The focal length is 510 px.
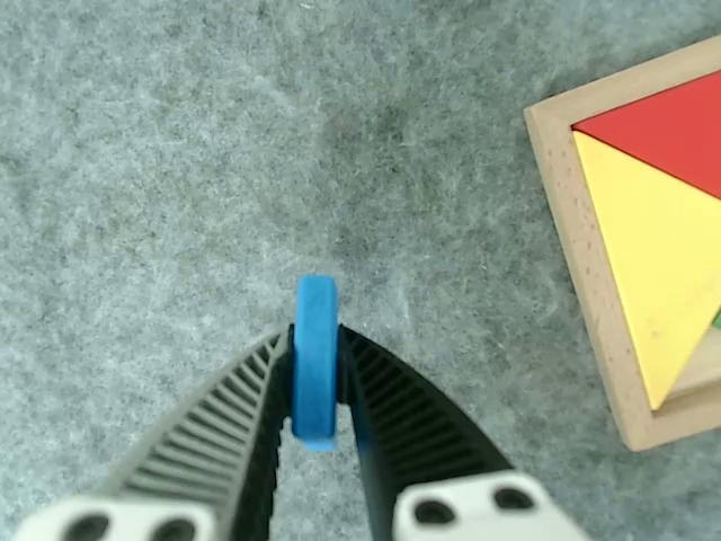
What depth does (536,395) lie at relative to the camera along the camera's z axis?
0.545 feet

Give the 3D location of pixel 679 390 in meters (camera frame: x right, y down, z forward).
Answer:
(0.104, 0.039, 0.161)

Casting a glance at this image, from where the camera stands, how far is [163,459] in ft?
0.279

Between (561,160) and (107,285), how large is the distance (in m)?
0.142

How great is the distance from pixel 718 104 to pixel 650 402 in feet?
0.298

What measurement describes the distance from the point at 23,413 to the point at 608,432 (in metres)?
0.193

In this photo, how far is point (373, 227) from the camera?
0.157 metres

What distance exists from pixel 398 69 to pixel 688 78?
3.25 inches

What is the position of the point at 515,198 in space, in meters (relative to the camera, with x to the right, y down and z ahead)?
(0.050, -0.020, 0.155)

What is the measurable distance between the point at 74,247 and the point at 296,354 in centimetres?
8.6

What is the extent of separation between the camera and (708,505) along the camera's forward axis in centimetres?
17.8

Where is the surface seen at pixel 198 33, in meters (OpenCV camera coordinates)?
(-0.043, -0.067, 0.149)

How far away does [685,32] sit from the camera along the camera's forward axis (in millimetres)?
148

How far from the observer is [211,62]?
0.151m

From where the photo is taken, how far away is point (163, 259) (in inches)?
6.27

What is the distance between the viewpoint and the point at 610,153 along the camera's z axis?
0.486 feet

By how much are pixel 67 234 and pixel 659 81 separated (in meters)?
0.180

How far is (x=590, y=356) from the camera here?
0.163m
